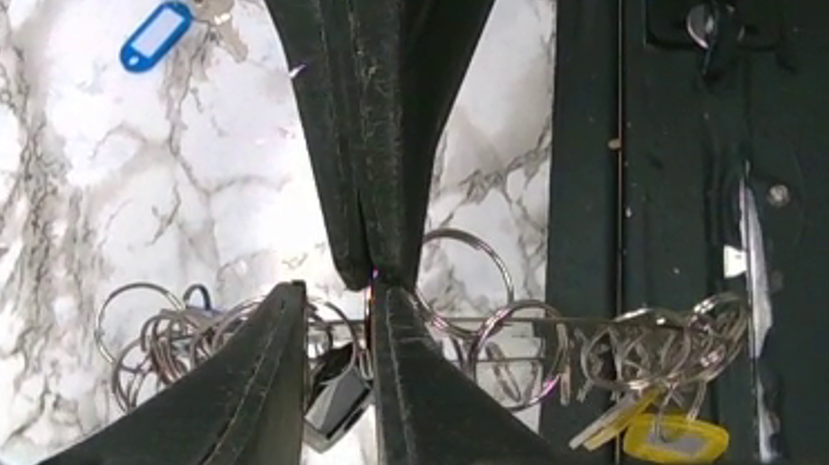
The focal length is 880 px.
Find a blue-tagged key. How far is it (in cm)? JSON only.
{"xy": [168, 25], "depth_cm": 48.5}
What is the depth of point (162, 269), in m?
0.438
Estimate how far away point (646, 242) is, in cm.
43.5
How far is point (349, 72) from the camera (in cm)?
13.6
